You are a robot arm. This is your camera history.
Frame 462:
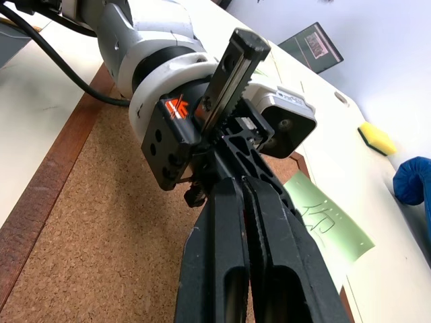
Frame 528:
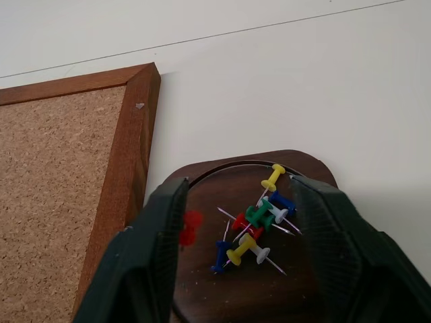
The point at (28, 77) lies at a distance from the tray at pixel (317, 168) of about 264 mm.
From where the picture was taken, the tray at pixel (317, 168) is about 137 mm away.
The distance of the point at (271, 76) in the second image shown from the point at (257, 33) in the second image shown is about 54 mm.
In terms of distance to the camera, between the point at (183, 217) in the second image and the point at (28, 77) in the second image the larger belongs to the point at (28, 77) in the second image.
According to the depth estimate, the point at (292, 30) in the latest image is 215 mm from the camera.
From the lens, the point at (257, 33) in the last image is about 219 mm away.
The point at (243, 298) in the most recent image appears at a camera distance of 110 mm.
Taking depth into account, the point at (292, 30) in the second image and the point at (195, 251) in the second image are 192 mm apart.
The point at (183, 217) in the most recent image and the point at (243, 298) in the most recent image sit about 46 mm from each other.
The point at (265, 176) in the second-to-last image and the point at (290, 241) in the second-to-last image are 49 mm apart.
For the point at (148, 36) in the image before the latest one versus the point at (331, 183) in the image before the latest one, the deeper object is the point at (331, 183) in the image before the latest one.
